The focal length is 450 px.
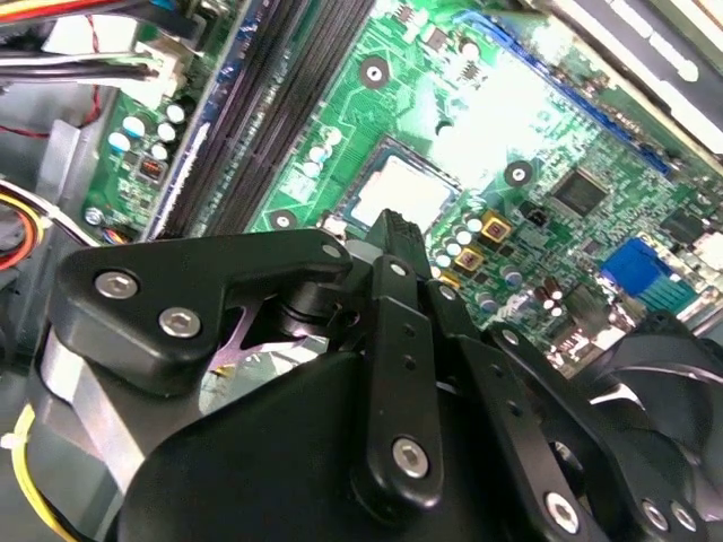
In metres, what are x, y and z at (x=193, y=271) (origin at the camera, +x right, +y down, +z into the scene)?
(-0.031, 0.001, 0.083)

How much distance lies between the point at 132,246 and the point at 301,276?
36 millimetres

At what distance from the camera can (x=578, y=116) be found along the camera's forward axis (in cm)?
18.1

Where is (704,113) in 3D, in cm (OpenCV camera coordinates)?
(8.6, -3.9, 11.1)

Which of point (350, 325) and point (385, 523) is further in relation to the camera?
point (350, 325)

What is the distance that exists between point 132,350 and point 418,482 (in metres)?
0.045

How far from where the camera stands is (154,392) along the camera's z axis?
69 millimetres

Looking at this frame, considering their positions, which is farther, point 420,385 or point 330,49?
point 330,49

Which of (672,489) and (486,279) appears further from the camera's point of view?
(486,279)

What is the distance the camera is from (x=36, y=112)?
0.189m

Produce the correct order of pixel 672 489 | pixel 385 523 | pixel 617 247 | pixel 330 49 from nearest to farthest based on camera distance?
1. pixel 385 523
2. pixel 672 489
3. pixel 330 49
4. pixel 617 247

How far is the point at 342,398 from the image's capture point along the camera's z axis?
7.7cm

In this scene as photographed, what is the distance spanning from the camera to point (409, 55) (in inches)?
6.63

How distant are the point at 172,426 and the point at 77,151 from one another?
0.572 ft

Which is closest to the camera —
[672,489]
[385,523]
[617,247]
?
[385,523]

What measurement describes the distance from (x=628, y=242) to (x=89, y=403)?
0.734ft

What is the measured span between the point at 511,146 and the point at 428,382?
0.139 m

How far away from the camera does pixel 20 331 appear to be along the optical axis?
0.248 metres

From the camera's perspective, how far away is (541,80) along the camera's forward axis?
0.174 m

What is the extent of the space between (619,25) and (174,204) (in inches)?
6.64

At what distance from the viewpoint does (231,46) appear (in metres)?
0.137

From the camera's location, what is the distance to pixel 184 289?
78mm

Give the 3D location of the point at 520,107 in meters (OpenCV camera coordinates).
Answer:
(0.064, -0.065, 0.179)
